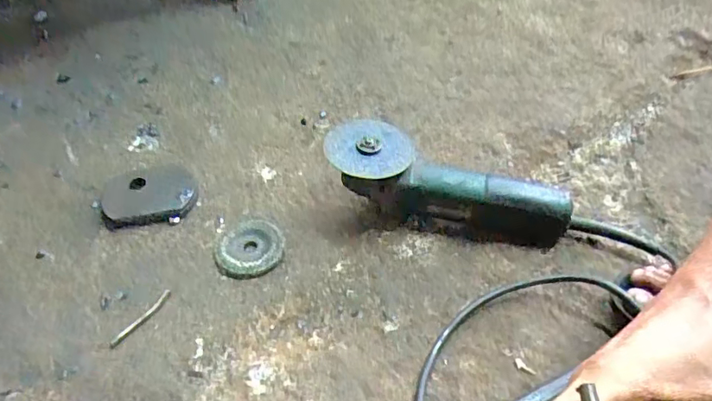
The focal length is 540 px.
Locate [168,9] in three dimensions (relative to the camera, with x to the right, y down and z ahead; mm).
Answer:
(-351, -356, 1007)

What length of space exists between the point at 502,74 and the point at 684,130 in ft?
0.925

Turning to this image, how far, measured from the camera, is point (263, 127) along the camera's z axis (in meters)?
0.770

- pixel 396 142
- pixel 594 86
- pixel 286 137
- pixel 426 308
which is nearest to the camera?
pixel 426 308

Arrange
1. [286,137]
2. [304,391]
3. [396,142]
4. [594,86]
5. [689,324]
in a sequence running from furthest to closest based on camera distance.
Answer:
[594,86] → [286,137] → [396,142] → [304,391] → [689,324]

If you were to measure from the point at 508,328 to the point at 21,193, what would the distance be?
0.613 metres

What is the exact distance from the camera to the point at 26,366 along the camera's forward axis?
52.3 centimetres

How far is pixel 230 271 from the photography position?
59.8 centimetres

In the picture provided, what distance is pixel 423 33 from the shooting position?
1.011 meters

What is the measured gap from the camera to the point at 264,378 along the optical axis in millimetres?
522

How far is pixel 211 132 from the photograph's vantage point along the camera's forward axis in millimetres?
777

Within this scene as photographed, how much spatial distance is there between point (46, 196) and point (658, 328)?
2.238 ft

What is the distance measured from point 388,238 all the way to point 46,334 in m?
0.378

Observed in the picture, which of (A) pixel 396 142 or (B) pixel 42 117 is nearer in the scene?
(A) pixel 396 142

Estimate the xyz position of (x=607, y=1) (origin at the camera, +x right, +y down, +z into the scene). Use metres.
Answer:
(0.540, -0.429, 1.160)

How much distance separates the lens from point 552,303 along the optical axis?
23.12 inches

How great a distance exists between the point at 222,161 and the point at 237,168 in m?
0.024

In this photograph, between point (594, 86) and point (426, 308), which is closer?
point (426, 308)

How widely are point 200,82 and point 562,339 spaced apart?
2.123 feet

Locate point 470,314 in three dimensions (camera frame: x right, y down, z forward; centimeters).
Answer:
(12.0, 11.9, 56.5)

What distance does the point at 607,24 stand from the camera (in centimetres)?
106.1

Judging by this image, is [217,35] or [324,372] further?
[217,35]

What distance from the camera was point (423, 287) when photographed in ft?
1.963
